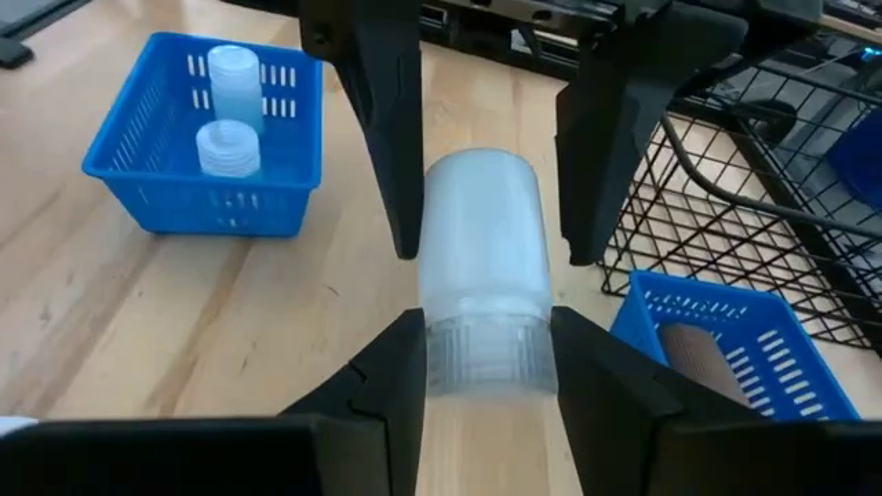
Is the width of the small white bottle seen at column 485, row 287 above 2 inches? No
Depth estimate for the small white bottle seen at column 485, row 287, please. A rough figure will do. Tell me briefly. About 4 inches from the camera.
